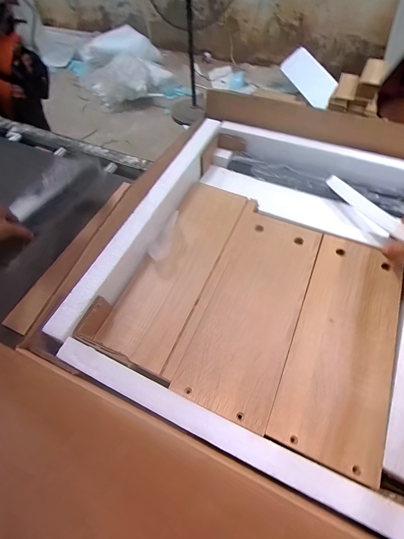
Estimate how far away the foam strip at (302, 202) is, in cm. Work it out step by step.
Edge pixels: (201, 179), (382, 232)
Real size: about 31.9 cm
Apparent size = sqrt((382 - 201)^2 + (232 - 179)^2) = 189 px
Focal length: about 280 px
Distance from the camera = focal length * real size / apparent size = 280 * 31.9 / 189 = 47.3 cm
